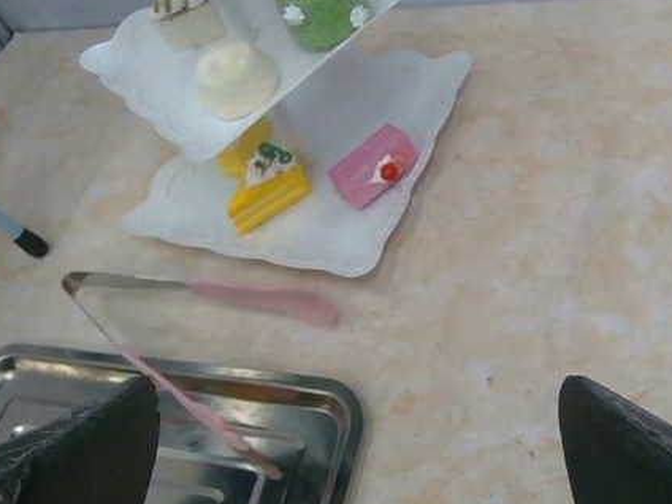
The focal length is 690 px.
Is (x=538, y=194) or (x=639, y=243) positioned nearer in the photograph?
(x=639, y=243)

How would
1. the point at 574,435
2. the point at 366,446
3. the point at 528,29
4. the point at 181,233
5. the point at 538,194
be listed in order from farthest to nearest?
the point at 528,29 > the point at 181,233 > the point at 538,194 > the point at 366,446 > the point at 574,435

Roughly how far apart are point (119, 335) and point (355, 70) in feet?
1.053

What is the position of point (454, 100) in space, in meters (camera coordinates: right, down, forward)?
(0.099, -0.126, 0.577)

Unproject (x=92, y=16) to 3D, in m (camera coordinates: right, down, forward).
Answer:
(-0.311, -0.301, 0.917)

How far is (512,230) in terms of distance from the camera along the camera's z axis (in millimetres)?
502

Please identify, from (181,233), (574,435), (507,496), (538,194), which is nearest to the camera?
(574,435)

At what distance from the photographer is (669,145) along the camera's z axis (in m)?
0.504

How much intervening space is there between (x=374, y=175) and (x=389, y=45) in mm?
204

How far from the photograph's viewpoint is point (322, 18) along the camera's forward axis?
17.76 inches

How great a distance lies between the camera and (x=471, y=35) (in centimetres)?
65.5

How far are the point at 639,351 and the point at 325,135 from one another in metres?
0.328

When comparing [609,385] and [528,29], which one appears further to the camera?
[528,29]

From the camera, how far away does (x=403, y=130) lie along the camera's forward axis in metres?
0.581

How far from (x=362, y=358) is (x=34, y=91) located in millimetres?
593

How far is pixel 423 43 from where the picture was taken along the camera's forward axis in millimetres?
670

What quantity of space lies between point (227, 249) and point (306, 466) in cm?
20.1

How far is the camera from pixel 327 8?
1.474 ft

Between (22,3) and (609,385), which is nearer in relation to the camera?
(609,385)

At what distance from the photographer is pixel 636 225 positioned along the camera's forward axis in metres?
0.470

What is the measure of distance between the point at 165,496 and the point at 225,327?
0.133 m

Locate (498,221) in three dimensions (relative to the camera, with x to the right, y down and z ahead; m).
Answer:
(0.122, -0.023, 0.510)

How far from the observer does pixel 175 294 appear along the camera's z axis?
0.569m
